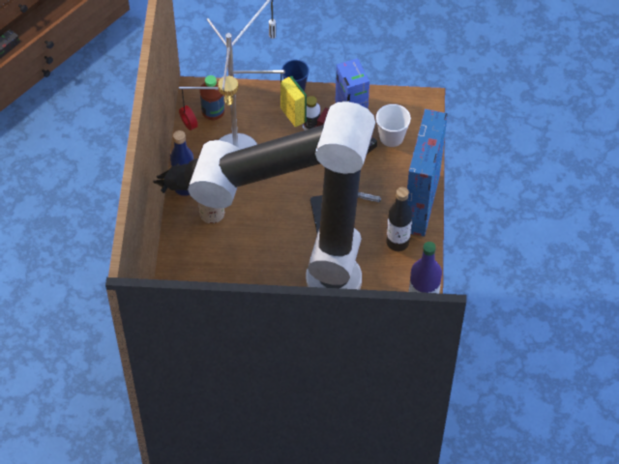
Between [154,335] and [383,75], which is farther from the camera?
[383,75]

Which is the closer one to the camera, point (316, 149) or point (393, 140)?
point (316, 149)

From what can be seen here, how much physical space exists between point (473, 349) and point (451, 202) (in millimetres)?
562

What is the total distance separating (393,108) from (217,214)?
1.861ft

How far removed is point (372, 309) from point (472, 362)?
1.619 meters

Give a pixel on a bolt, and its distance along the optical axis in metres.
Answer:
(228, 88), 3.747 metres

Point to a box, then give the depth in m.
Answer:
[426,169], 3.889 m

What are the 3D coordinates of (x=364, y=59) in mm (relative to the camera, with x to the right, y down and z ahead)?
(195, -616, 5608)

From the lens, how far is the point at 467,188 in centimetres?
530.5

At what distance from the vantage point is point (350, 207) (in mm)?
3682

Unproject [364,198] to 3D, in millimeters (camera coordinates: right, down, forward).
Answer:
(145, -88, 4167)

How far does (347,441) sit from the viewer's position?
12.960 ft

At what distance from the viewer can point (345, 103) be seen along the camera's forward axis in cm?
348.9

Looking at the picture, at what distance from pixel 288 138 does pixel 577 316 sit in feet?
5.945

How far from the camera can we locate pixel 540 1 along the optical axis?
5758mm

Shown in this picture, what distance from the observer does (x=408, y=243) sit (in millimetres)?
4084

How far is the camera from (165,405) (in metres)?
3.837

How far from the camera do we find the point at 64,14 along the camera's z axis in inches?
209.54

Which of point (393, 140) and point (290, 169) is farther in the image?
point (393, 140)
